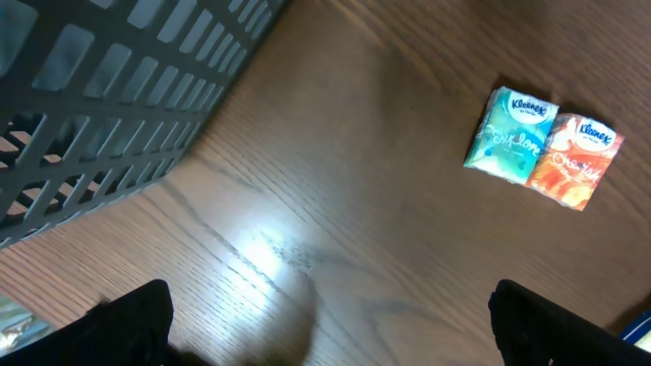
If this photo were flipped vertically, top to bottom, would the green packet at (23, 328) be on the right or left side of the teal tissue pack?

left

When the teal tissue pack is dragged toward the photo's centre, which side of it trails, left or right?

right

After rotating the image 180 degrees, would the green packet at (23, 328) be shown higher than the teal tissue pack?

yes

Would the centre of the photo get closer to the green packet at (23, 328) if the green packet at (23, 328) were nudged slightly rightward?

yes

